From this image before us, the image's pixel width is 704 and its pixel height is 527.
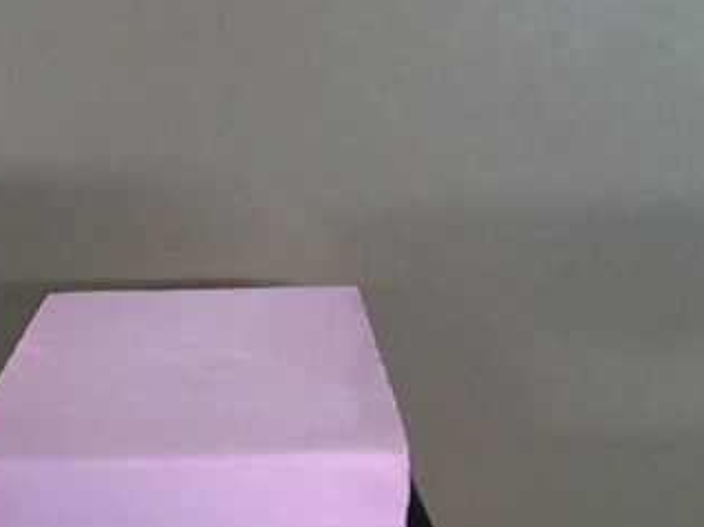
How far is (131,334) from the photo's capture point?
147mm

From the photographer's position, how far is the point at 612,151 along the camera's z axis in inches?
7.98

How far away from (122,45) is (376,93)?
59mm

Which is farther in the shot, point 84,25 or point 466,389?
point 466,389

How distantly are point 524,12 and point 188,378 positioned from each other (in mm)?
117

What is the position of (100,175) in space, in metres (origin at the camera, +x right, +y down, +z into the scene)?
(-0.059, -0.020, 0.193)

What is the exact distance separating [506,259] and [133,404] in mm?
109

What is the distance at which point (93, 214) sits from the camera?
0.195 m

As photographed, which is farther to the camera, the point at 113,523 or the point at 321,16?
the point at 321,16

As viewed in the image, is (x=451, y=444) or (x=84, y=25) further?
(x=451, y=444)

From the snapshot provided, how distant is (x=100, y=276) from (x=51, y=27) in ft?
0.194

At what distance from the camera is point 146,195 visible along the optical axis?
19.6cm

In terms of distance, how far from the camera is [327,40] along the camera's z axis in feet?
0.630

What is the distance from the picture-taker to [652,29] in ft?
0.648

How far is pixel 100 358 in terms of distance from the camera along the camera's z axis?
0.137m

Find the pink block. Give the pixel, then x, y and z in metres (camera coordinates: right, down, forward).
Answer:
(184, 435), at (-0.023, 0.023, 0.116)

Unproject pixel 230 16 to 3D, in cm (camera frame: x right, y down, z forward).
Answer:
(-2.8, -5.6, 18.9)

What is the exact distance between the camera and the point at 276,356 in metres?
0.140
